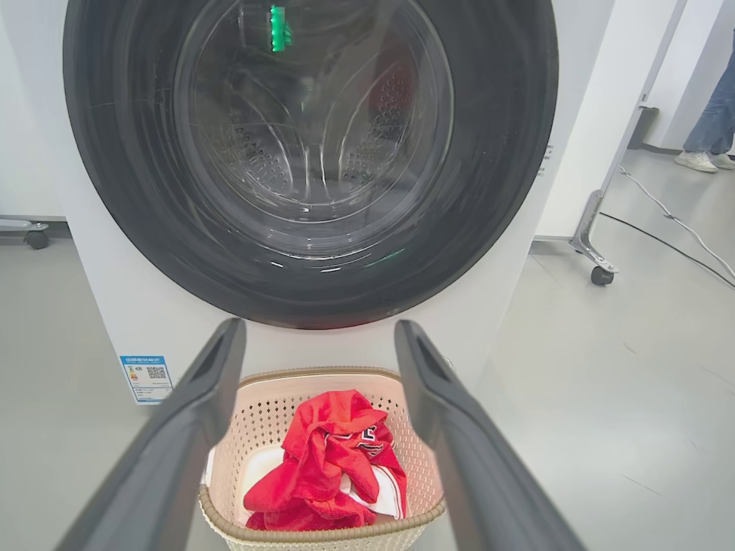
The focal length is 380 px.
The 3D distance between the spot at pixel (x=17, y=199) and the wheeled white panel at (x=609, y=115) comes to 1582 mm.
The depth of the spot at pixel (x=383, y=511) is 453 mm.
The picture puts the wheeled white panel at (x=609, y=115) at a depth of 1022 mm.
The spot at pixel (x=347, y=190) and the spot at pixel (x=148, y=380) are 410 mm apart.
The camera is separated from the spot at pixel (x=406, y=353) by 93 mm.
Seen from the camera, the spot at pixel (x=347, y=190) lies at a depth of 470 mm.
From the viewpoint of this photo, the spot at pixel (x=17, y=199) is 918 mm away.
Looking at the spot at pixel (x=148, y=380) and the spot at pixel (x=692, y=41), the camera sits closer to the spot at pixel (x=148, y=380).
